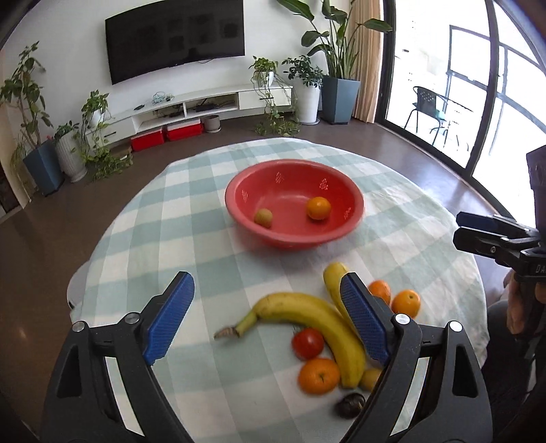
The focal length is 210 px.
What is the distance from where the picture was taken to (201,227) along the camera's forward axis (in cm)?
32.1

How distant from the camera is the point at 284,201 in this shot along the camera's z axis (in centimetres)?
36.3

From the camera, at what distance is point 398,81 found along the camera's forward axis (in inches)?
74.52

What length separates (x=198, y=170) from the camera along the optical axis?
45.4 cm

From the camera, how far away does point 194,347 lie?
18.6 centimetres

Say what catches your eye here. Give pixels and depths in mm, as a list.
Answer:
- white TV bench (191, 109): 1754 mm
- small greenish fruit (263, 217): 306 mm
- red tomato (307, 343): 172 mm
- red bowl (293, 204): 358 mm
- green-and-white checked cloth (191, 211): 349 mm

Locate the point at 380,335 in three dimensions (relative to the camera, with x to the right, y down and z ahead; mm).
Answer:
(42, 43, 62)

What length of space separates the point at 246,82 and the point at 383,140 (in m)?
1.531

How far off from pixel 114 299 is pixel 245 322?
0.187m

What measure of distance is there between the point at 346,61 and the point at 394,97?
3.167 feet

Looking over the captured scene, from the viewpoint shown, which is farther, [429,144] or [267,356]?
[429,144]

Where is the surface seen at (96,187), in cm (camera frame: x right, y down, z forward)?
(-141.6, -26.2, 132.3)

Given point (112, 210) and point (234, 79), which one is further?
point (234, 79)

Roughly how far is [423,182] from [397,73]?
172.0 cm

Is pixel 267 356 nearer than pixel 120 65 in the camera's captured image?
Yes

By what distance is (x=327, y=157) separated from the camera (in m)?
0.488

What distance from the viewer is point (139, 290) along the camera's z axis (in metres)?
0.232

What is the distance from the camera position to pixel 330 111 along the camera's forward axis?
200.0cm
